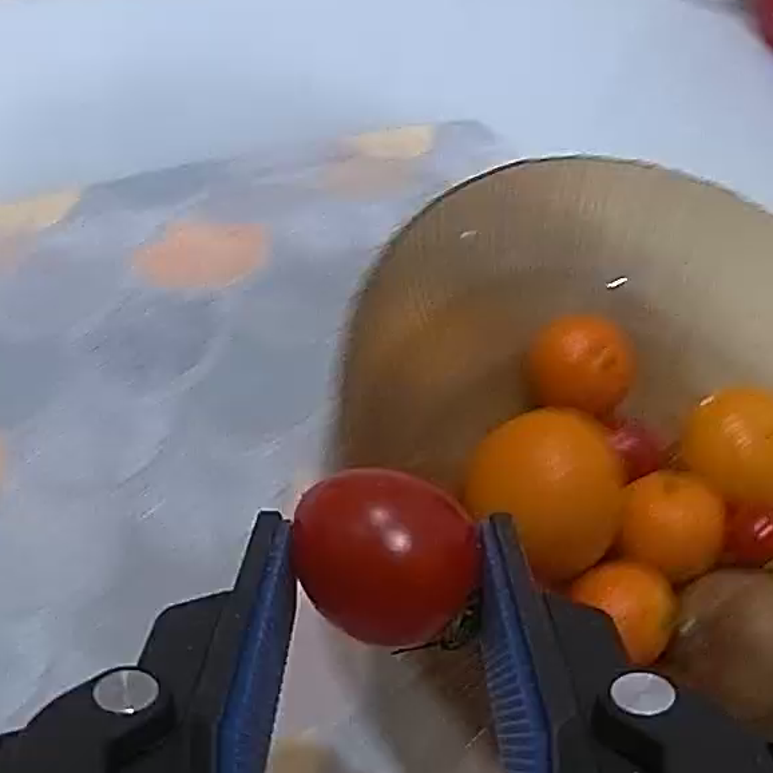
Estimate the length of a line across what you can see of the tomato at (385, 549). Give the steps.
Physical span: about 2.7 cm
Edges: (385, 468), (385, 649)
Span in pixels = 649 - 468 = 181 px
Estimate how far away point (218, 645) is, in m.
0.090
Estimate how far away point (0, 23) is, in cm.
42.2
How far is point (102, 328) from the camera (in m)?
0.303
